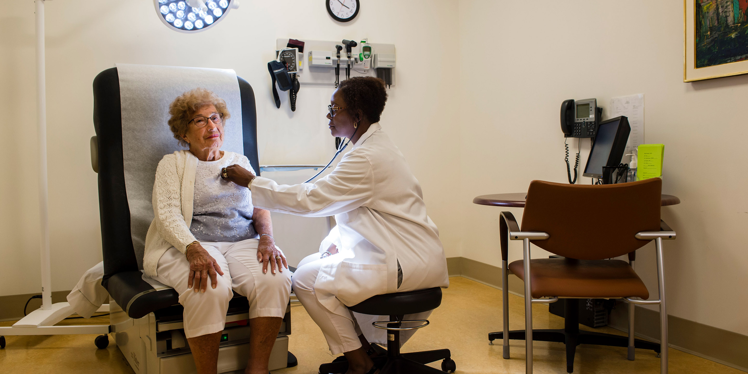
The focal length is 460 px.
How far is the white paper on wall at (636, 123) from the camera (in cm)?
226.2
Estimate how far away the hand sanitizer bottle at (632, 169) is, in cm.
209.6
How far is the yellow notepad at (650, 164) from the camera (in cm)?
197.4
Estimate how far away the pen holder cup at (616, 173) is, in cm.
202.5
